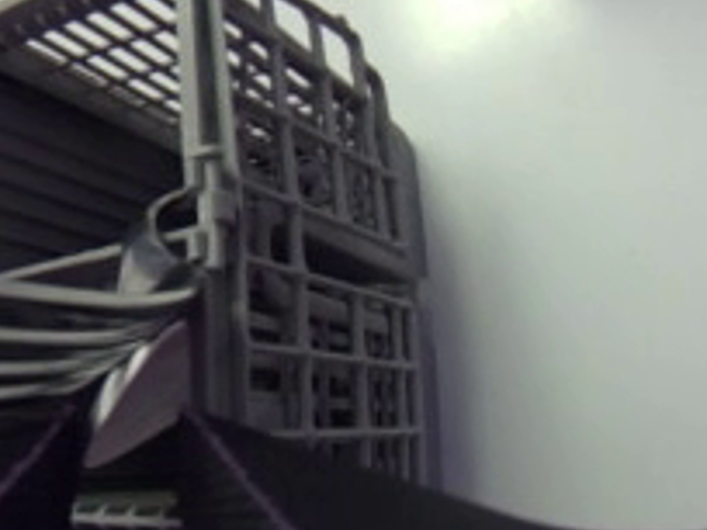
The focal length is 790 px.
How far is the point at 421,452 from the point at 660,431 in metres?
0.066

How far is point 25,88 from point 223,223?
81 millimetres

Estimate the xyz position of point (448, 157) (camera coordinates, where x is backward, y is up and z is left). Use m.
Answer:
(-0.234, 0.031, -0.029)

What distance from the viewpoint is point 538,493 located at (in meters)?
0.206

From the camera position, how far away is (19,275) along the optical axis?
0.161 meters

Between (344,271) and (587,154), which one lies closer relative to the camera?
(344,271)

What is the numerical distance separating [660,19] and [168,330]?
170mm

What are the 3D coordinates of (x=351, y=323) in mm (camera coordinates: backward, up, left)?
(-164, -12, 0)

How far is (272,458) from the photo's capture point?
80 millimetres

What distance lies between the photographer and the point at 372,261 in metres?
0.175

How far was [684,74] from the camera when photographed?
0.206 metres

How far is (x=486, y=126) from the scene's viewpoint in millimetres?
231

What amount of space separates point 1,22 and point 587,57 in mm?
161

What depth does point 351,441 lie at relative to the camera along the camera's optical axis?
0.525ft

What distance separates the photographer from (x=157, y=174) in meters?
0.206

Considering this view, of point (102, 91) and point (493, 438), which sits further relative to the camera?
point (493, 438)

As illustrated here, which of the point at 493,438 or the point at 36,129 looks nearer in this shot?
the point at 36,129
